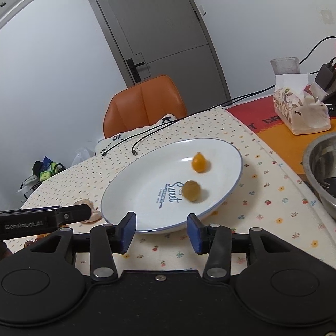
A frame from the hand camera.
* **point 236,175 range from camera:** 212 millimetres
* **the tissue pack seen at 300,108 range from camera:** 268 millimetres
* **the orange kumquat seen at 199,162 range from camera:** 284 millimetres
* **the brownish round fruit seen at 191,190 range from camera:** 242 millimetres
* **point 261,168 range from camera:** 253 millimetres
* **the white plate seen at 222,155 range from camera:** 276 millimetres
